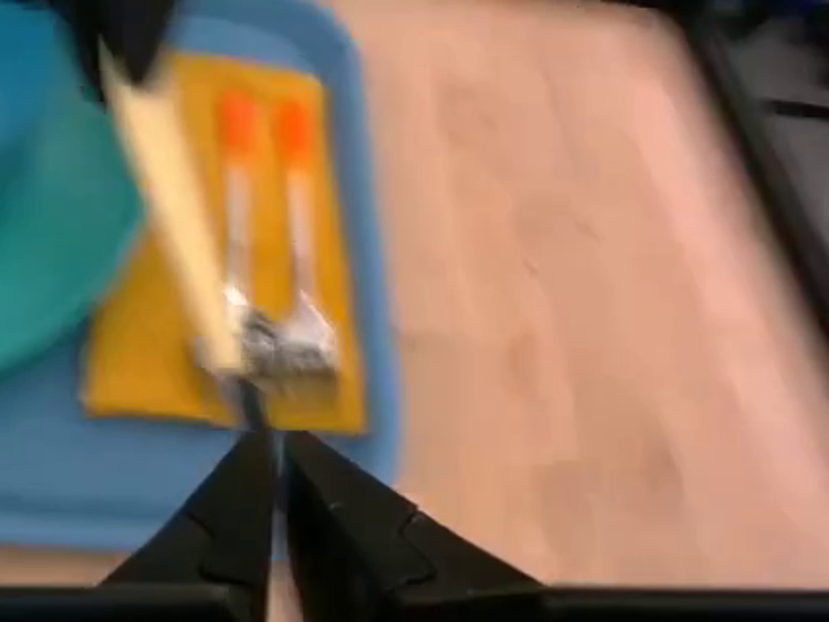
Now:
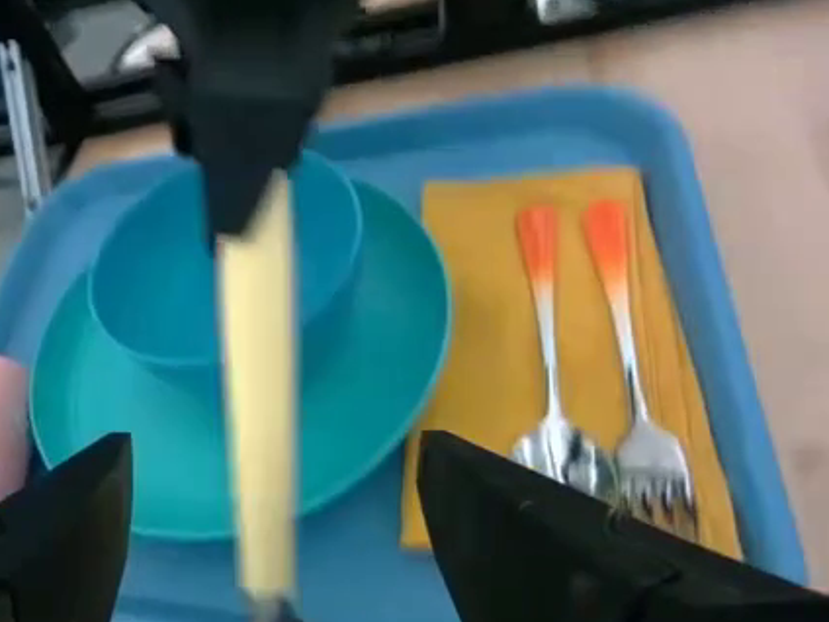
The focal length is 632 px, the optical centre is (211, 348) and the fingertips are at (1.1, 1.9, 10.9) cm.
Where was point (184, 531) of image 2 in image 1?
out of view
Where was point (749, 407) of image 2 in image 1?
[382, 302]
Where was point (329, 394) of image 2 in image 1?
[3, 245]
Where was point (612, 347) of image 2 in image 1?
[287, 234]
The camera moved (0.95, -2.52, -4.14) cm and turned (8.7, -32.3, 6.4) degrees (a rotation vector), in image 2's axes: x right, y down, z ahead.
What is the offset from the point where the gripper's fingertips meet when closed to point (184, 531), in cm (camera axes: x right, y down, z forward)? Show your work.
Same point in image 1: out of view, so can't triangulate
Depth ≈ 30.7 cm
Right of the camera = (x - centre x) · depth / focal length = (184 - 211) · 30.7 / 632 = -1.3 cm
Down from the camera = (y - centre y) · depth / focal length = (531 - 348) · 30.7 / 632 = 8.9 cm
Offset = (right, down, depth) - fingertips = (-1.3, 8.9, 30.7) - (1.1, 1.9, 10.9) = (-2.4, 7.0, 19.8) cm
Is that point where the fingertips would close? no
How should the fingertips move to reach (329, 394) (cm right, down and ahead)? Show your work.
Same point in image 1: (3, 245)
Lens distortion: small
With the camera's turn undone = (3, 245) rotated by (-8.7, 32.3, -6.4) degrees = (365, 348)
Shift in y = 348 - 394 = -46 px
Pixels from centre = 348 - 348 = 0 px
Depth = (focal length · move down - pixels from centre · move ahead) / shift = (632 · (-2.52) - 0 · (-4.14)) / (-46) = (-1592.64 - 0) / (-46) = -1592.64 / (-46) = 34.6 cm
Right of the camera = (x - centre x) · depth / focal length = (329 - 211) · 34.6 / 632 = 6.5 cm
Down from the camera = (y - centre y) · depth / focal length = (394 - 348) · 34.6 / 632 = 2.5 cm
Offset = (right, down, depth) - fingertips = (6.5, 2.5, 34.6) - (1.1, 1.9, 10.9) = (5.4, 0.6, 23.7) cm
Is that point where the fingertips would close? no
